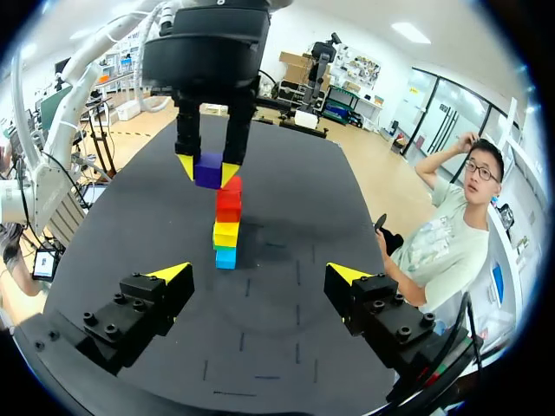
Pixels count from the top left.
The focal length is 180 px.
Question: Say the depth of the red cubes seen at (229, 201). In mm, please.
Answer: Around 223 mm.

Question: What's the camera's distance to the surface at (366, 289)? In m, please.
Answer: That's 0.061 m.

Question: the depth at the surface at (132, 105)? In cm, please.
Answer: Roughly 194.0 cm.

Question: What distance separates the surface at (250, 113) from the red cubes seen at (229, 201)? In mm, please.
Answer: About 112 mm.

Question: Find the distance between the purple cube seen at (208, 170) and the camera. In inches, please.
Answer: Roughly 7.6 in.

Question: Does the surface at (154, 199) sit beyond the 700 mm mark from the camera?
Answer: no

